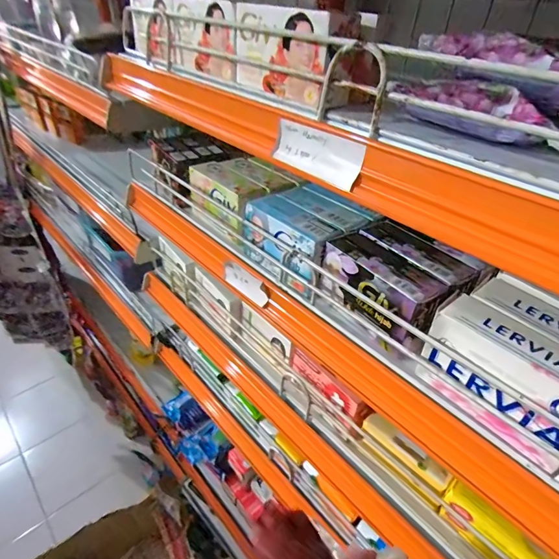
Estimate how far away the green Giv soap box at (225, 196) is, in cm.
41.2
